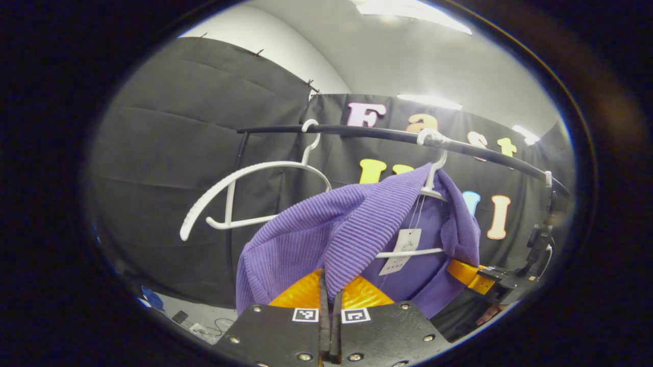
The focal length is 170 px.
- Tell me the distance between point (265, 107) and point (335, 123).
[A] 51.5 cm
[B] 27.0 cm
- A
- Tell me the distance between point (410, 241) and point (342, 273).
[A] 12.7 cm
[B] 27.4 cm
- A
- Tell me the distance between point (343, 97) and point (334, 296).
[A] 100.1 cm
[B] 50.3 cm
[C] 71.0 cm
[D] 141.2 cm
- D
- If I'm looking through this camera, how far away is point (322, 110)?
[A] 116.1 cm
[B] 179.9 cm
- A
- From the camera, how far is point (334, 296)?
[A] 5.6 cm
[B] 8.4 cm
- B
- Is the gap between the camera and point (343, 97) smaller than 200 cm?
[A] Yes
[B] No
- A
